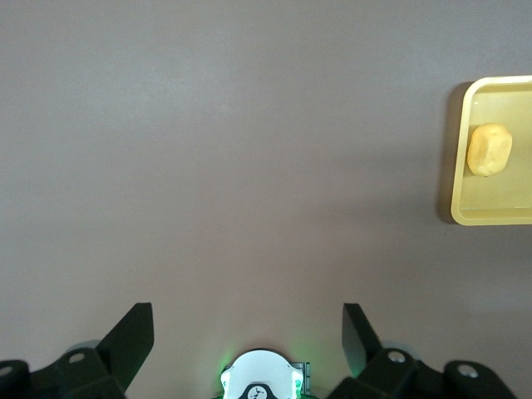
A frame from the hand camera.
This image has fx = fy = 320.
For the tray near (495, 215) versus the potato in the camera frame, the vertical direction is down.
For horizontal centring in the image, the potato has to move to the left.
